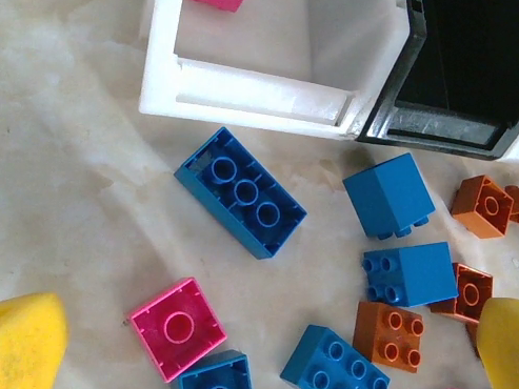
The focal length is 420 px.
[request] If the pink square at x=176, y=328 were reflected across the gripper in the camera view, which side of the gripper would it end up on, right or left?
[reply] Right
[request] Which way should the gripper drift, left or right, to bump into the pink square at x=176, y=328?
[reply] Left
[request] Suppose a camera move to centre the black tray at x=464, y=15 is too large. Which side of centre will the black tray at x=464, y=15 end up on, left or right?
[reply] Left
